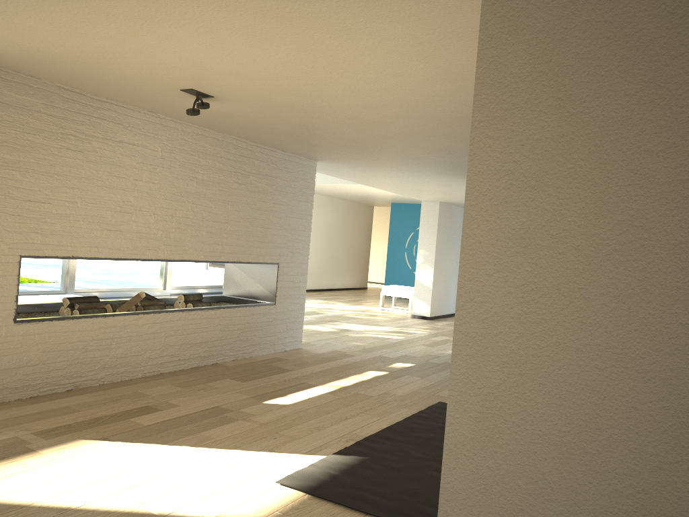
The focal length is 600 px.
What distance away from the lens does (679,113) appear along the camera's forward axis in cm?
137

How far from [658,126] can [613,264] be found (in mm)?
335

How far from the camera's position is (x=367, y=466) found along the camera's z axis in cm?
298

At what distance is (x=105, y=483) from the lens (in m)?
2.57

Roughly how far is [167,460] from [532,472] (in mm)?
1967

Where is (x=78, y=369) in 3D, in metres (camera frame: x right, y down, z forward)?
(-1.77, 0.79, 3.97)

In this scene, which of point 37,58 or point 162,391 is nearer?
point 37,58

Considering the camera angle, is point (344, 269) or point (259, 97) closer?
point (259, 97)

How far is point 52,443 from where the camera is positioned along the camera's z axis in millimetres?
2965

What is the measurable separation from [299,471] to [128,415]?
126cm

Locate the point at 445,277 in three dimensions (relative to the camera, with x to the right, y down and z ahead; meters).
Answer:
(1.72, 0.46, 10.22)

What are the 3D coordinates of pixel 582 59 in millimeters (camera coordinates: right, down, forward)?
(588, -473, 1476)

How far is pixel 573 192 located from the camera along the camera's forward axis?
4.84ft

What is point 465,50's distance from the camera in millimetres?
2484

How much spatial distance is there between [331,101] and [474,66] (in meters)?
1.10

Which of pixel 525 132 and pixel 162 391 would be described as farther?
pixel 162 391

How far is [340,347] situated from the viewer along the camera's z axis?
254 inches

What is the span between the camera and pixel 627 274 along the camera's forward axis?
1.41 metres

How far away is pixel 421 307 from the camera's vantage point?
984cm

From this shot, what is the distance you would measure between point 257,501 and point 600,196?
1877 millimetres

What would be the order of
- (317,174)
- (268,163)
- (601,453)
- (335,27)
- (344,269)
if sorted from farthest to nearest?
(344,269) → (317,174) → (268,163) → (335,27) → (601,453)

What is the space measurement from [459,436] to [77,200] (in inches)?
125

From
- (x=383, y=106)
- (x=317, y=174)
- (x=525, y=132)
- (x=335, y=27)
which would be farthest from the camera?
(x=317, y=174)
